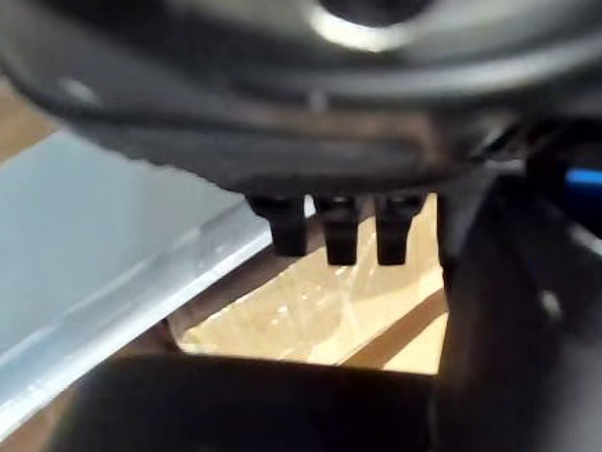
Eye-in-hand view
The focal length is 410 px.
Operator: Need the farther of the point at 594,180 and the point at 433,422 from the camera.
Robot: the point at 433,422
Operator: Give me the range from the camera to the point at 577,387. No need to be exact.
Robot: 40 mm
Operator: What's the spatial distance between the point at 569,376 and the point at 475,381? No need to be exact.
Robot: 17 mm
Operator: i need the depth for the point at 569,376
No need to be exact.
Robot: 41 mm
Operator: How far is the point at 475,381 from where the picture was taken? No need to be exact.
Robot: 56 mm
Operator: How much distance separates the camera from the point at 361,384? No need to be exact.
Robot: 83 mm
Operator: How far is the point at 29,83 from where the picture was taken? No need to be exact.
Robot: 58 mm
